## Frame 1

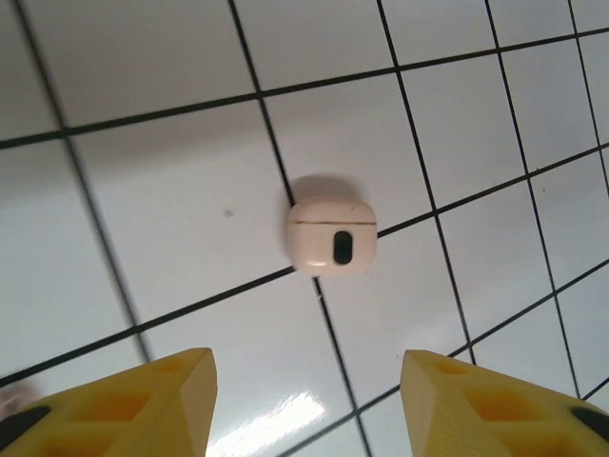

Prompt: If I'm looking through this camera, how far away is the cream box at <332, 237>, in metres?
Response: 0.20 m

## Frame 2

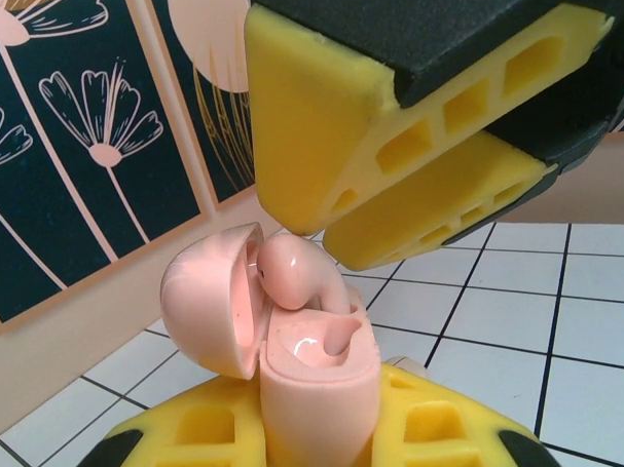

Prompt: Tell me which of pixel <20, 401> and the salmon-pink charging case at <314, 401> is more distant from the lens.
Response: Pixel <20, 401>

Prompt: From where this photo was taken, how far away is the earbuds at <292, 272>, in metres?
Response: 0.08 m

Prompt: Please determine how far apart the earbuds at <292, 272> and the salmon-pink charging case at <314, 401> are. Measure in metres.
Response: 0.03 m

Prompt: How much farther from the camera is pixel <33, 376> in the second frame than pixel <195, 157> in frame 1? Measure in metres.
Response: 0.27 m

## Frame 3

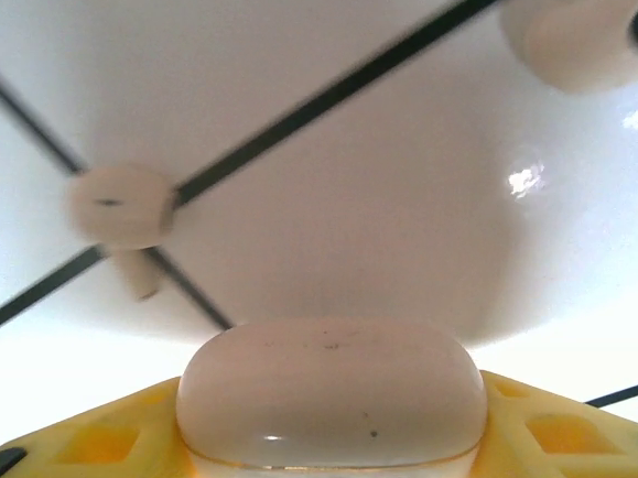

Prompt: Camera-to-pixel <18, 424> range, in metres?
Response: 0.13 m

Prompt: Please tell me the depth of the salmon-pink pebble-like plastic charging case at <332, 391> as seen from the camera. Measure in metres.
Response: 0.07 m

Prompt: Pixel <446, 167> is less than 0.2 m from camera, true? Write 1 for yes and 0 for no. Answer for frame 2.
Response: 1

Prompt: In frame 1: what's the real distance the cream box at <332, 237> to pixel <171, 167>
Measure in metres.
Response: 0.09 m

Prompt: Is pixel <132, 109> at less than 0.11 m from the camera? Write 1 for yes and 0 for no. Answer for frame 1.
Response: 0

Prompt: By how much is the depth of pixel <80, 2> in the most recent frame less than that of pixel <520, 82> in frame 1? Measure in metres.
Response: 0.23 m

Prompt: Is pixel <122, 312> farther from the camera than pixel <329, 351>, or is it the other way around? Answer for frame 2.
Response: Pixel <122, 312>

